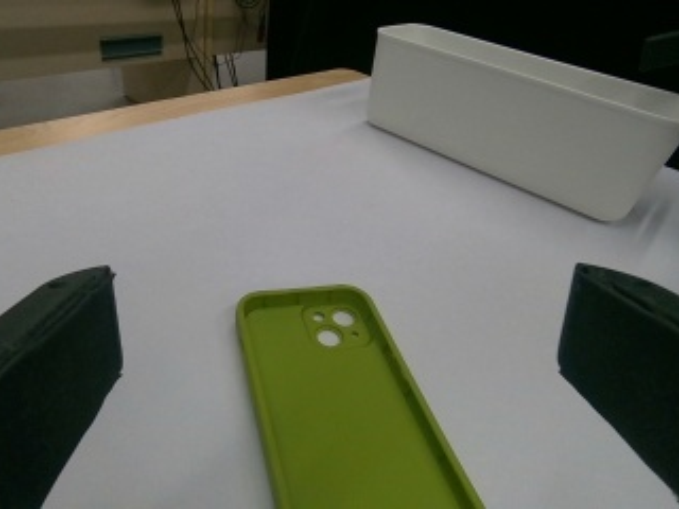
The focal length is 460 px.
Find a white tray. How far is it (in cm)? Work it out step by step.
Position in the image: (573, 132)
Opposite edges: (372, 83), (663, 163)
Apparent span = √((663 - 372)² + (163 - 83)²) = 302 px
Physical span ≈ 25.7 cm
Distance from the camera = focal length × physical span / apparent span = 460 × 25.7 / 302 = 39.1 cm
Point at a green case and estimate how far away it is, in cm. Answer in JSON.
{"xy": [357, 450], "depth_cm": 19.4}
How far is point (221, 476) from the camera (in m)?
0.180
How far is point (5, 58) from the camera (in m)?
1.240
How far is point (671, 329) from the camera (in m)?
0.066
